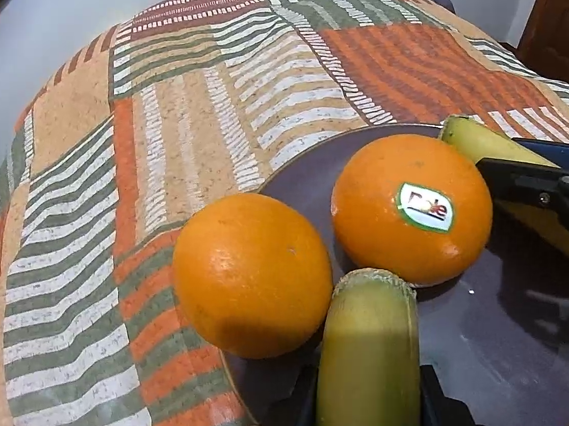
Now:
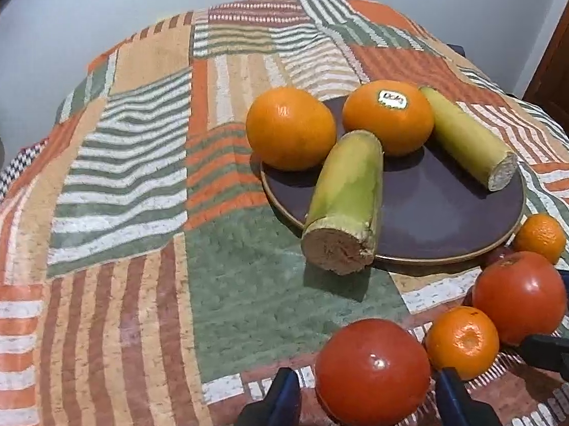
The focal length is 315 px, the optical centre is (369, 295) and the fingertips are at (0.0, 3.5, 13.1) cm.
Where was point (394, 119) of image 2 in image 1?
[432, 247]
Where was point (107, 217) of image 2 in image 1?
[64, 405]
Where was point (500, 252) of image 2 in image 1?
out of view
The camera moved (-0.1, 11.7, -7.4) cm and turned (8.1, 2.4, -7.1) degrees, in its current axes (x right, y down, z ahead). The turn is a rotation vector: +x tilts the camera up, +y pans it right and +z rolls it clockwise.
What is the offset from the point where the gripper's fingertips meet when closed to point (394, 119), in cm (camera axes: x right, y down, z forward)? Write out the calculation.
Same point in image 1: (432, 247)
Lens distortion: too large to triangulate
Estimated depth ≈ 18.2 cm
Right of the camera ≈ 1.7 cm
Down from the camera ≈ -11.5 cm
Offset = (right, down, depth) − fingertips = (1.7, -11.5, 18.2) − (0.0, 3.5, 13.1) = (1.7, -15.0, 5.1) cm
Between the fingers? no
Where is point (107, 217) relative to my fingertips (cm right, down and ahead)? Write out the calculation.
Same point in image 1: (64, 405)
Lens distortion: too large to triangulate
Estimated depth ≈ 16.7 cm
Right of the camera ≈ -19.5 cm
Down from the camera ≈ -5.8 cm
Offset = (right, down, depth) − fingertips = (-19.5, -5.8, 16.7) − (0.0, 3.5, 13.1) = (-19.5, -9.3, 3.6) cm
Between the fingers? no
